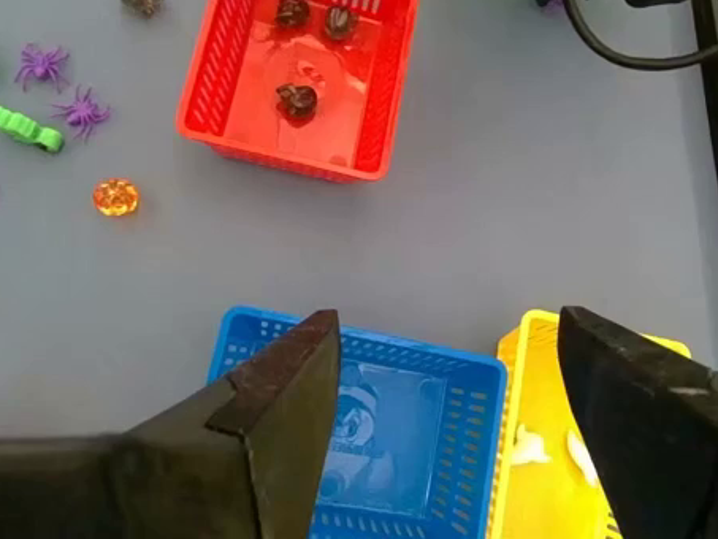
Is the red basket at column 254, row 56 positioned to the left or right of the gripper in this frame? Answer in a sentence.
Relative to the gripper, the red basket at column 254, row 56 is on the left.
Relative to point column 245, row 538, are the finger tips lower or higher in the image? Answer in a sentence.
In the image, the finger tips appear higher than point column 245, row 538.
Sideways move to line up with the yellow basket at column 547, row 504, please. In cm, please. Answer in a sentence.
The side-to-side move that centers the gripper on the yellow basket at column 547, row 504 is 8.5 cm right.
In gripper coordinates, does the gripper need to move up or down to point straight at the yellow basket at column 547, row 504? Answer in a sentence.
To aim directly at the yellow basket at column 547, row 504, the end effector must shift, in its own frame, down.
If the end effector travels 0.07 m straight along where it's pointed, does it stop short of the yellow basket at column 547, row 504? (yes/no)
yes
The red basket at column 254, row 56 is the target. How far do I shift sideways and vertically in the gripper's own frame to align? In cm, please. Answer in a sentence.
In the end effector's frame, pointing the fingers straight at the red basket at column 254, row 56 calls for a shift of 10.6 cm left and 5.7 cm up.
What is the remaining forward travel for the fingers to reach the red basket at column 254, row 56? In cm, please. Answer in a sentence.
For the fingertips to be even with the red basket at column 254, row 56, the arm must advance 26.4 cm.
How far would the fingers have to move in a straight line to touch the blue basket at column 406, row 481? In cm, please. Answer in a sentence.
Measured from the fingertips, the blue basket at column 406, row 481 is 23.4 cm away.
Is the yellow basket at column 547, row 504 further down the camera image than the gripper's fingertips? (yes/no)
Yes.
